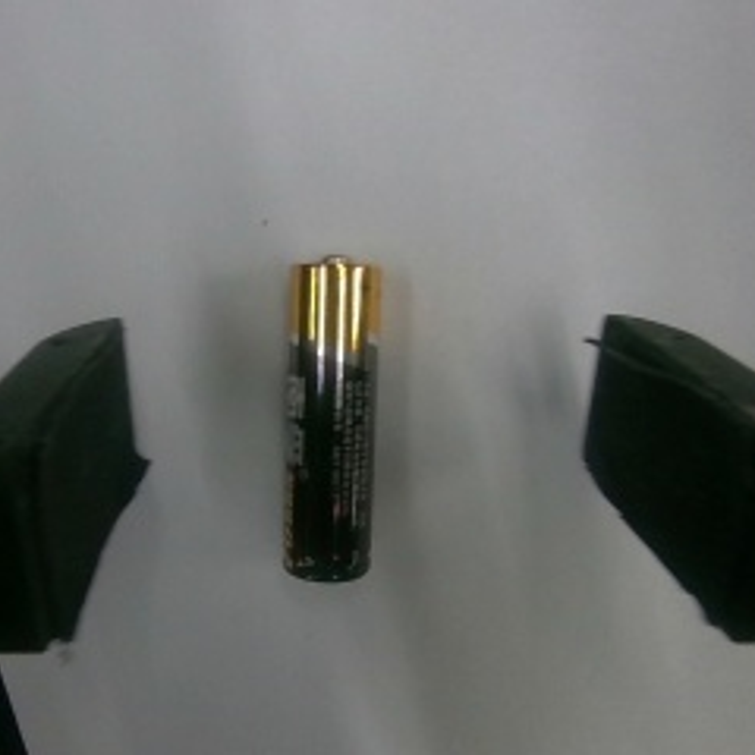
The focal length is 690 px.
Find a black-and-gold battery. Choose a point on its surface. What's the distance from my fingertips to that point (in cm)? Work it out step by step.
Where the fingertips would meet: pixel (364, 417), depth ≈ 11.2 cm
Black-and-gold battery: pixel (338, 284), depth ≈ 10.1 cm
Ahead = object depth - fingertip depth = 10.1 - 11.2 = -1.1 cm
Right of the fingertips ≈ -0.5 cm
Down from the fingertips ≈ -2.0 cm
Straight-line distance = sqrt(ahead^2 + right^2 + down^2) = sqrt((-1.1)^2 + (-0.5)^2 + (-2.0)^2) = 2.3 cm
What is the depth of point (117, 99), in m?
0.112
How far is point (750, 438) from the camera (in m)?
0.067
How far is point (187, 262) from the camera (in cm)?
11.4
